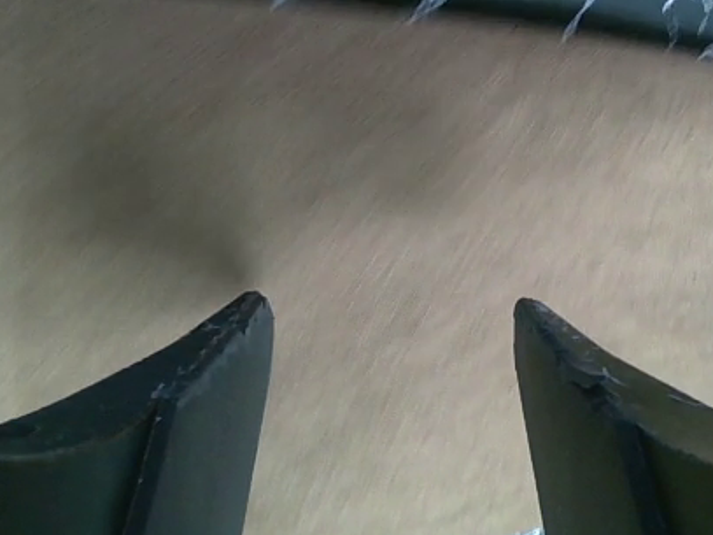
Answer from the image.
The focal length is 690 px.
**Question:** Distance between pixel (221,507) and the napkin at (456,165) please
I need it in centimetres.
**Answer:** Roughly 9.8 cm.

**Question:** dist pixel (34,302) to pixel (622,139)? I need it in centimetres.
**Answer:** Roughly 15.4 cm.

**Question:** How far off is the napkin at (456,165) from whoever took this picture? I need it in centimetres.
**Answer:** Roughly 17.0 cm.

